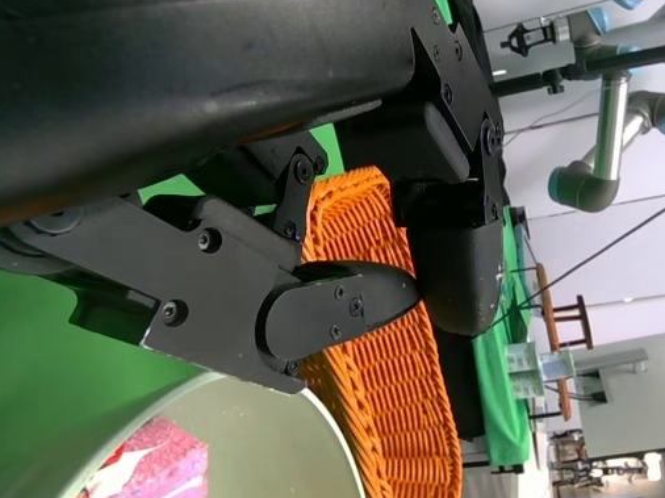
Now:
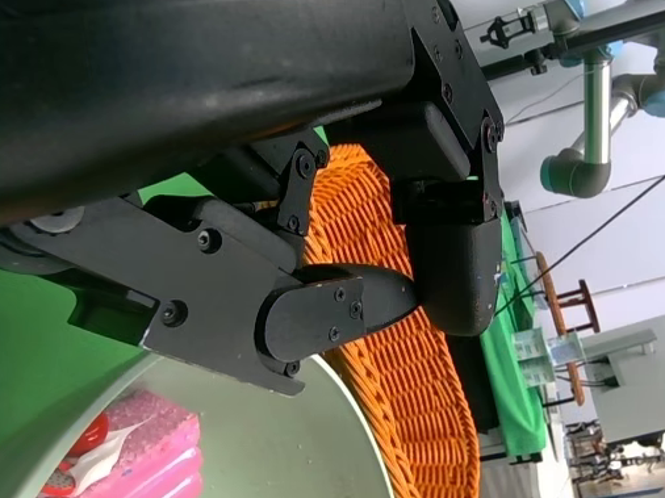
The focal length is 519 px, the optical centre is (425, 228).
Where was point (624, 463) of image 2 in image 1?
[606, 471]
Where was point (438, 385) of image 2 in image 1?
[427, 404]
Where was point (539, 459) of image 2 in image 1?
[521, 470]
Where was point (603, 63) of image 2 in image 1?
[621, 80]
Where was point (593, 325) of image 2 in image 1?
[586, 341]
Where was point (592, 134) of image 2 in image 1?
[603, 149]
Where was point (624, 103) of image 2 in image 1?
[639, 120]
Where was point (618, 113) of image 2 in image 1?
[631, 130]
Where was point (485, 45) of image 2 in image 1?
[505, 51]
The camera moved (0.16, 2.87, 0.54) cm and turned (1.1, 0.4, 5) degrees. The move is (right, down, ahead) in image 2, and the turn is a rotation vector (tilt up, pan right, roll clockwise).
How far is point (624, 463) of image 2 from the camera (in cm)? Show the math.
In image 1: (606, 471)
Lens distortion: small
Corrected for the turn = (606, 471) rotated by (-1.1, -0.4, -5) degrees = (625, 466)
Parallax in y = 466 − 463 = 3 px, too small to triangulate
Estimated depth ≈ 466.0 cm
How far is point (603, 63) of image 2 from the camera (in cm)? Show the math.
In image 1: (621, 80)
Lens distortion: small
Corrected for the turn = (621, 80) rotated by (-1.1, -0.4, -5) degrees = (603, 75)
Parallax in y = 75 − 63 = 12 px
Pixels from centre = 75 − 228 = -153 px
Depth = (focal length × move down − pixels from centre × move ahead) ÷ parallax = (519 × 2.87 − (-153) × 0.54) ÷ 12 = (1489.53 − (-82.62)) ÷ 12 = 1572.15 ÷ 12 = 131.0 cm
